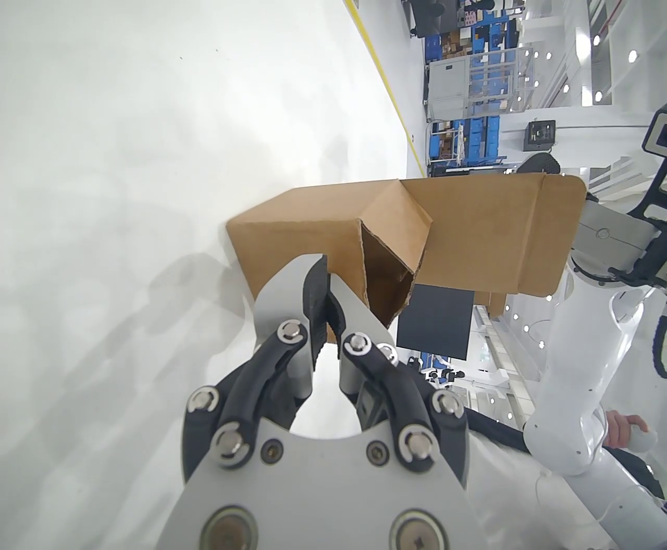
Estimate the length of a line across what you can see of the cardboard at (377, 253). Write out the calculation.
Real size ≈ 20.1 cm
Edges: (240, 265), (573, 236)
Size in the image = sqrt((573 - 240)^2 + (265 - 236)^2) = 334 px
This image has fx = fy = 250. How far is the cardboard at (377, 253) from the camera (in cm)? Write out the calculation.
Distance from the camera = focal length * real size / size in the image = 250 * 20.1 / 334 = 15.0 cm
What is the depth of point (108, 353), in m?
0.09
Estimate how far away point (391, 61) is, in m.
2.69
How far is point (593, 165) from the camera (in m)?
4.56
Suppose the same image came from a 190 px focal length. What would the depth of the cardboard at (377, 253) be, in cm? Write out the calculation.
Distance from the camera = focal length * real size / size in the image = 190 * 20.1 / 334 = 11.4 cm
